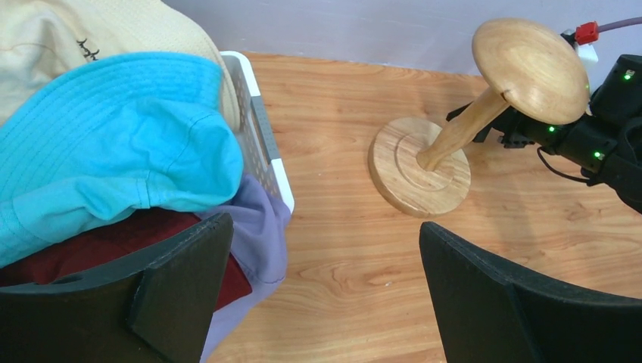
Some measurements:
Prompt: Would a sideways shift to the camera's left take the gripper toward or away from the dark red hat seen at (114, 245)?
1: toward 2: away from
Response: 1

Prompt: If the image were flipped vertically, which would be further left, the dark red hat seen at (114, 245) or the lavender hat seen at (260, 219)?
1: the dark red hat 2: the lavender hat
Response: 1

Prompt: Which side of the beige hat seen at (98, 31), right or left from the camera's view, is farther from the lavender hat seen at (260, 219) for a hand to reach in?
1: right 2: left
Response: 2

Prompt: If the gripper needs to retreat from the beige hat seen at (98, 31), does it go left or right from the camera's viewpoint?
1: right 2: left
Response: 1

